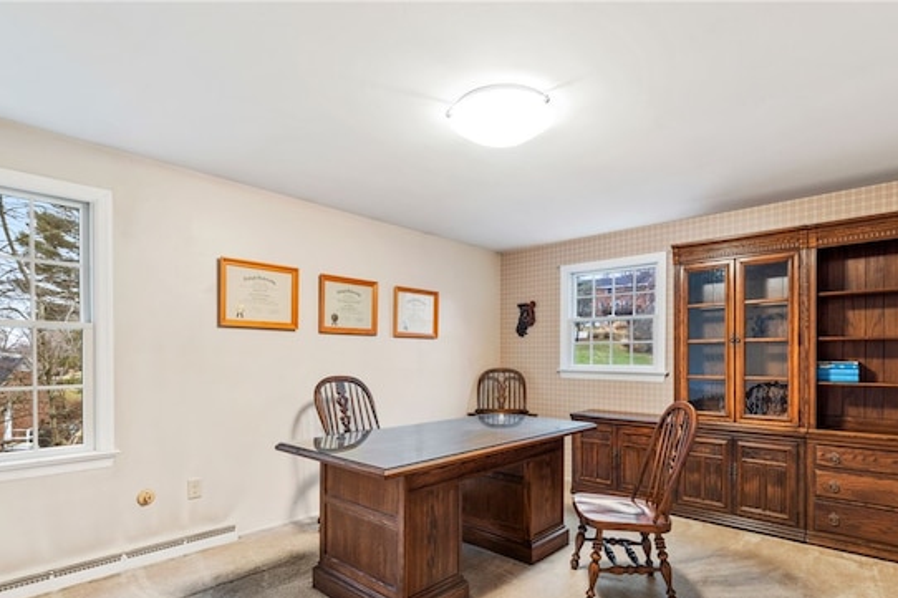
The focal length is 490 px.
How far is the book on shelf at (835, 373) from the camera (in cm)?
327.9
